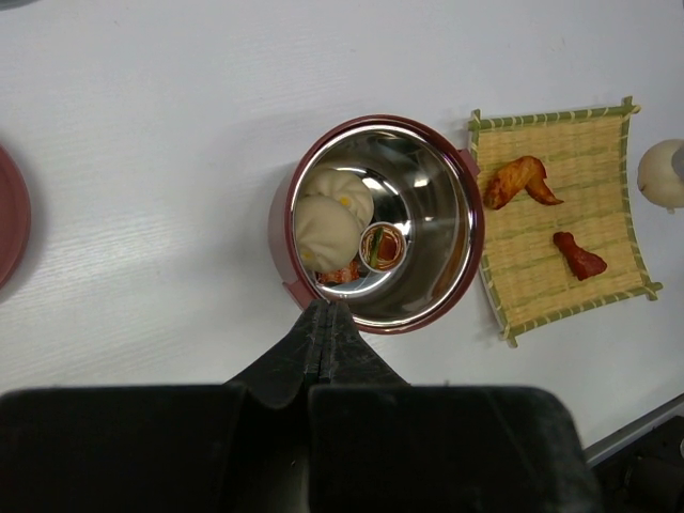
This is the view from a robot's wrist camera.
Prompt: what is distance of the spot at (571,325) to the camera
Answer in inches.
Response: Maybe 17.7 inches.

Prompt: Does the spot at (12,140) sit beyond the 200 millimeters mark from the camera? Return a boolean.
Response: true

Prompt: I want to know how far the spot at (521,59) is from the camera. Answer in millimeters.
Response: 426 millimeters.

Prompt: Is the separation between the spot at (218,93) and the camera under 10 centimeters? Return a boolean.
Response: false

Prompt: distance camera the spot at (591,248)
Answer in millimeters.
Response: Around 453 millimeters.

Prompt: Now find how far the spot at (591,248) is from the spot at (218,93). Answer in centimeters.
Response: 40.7 centimeters or so.

